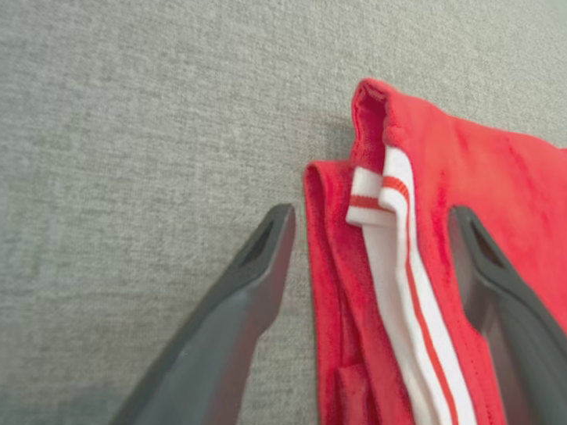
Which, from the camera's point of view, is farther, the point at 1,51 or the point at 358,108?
the point at 358,108

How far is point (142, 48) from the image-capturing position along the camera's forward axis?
0.118m

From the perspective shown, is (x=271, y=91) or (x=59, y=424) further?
(x=271, y=91)

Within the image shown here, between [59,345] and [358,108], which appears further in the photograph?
[358,108]

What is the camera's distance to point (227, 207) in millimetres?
113

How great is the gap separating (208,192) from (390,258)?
0.056 metres

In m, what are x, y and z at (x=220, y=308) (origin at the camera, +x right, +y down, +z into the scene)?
(-0.011, 0.018, 0.076)

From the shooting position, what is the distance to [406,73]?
0.514 feet

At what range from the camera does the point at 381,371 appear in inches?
4.22

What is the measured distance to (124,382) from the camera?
0.316 ft

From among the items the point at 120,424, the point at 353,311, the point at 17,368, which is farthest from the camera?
the point at 353,311

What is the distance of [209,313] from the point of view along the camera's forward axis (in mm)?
75

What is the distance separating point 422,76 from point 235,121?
0.300 feet

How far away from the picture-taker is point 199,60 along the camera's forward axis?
0.402ft

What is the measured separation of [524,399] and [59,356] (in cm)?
9.5

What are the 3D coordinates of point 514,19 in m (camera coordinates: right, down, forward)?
(0.151, -0.129, 0.223)

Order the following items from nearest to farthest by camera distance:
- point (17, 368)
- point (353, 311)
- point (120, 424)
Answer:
point (120, 424)
point (17, 368)
point (353, 311)

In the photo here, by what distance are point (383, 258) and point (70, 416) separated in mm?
85

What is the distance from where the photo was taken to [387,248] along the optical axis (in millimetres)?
114

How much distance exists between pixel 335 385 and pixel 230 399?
1.85 inches

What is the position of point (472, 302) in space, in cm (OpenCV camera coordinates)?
(4.1, 2.0, 7.7)

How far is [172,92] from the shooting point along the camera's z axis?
0.117m
